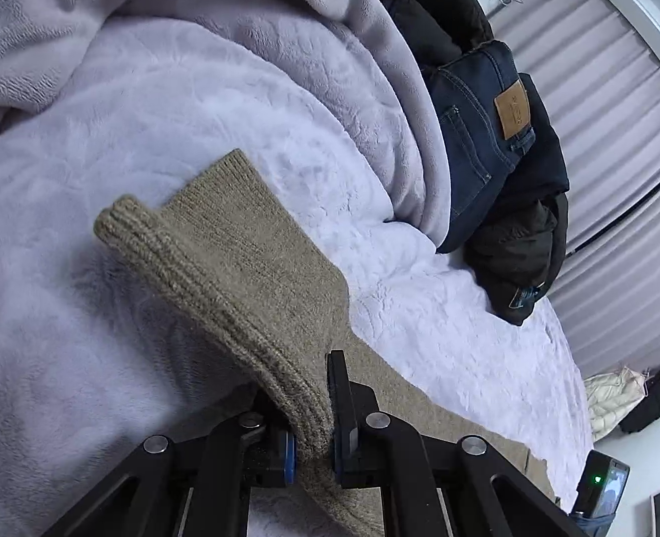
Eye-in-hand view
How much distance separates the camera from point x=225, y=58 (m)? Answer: 0.129 m
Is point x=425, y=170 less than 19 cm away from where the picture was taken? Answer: No
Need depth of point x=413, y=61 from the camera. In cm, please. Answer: 23.8 cm
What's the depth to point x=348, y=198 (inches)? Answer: 8.2 in
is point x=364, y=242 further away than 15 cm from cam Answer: Yes
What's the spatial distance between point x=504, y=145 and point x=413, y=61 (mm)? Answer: 218 mm
